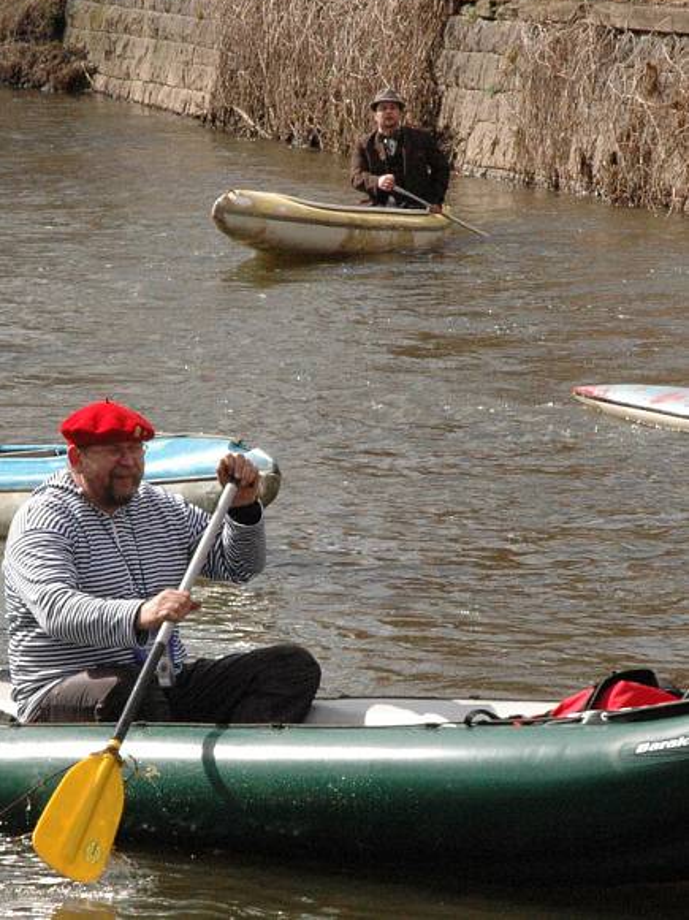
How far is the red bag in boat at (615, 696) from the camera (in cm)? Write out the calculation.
Endpoints: (549, 713), (681, 696)
Real size ≈ 35.5 cm
Size in pixels = √((681 - 549)² + (713 - 696)²) = 133 px
Focal length ≈ 4340 px
Distance = focal length × real size / size in pixels = 4340 × 35.5 / 133 = 1158.4 cm
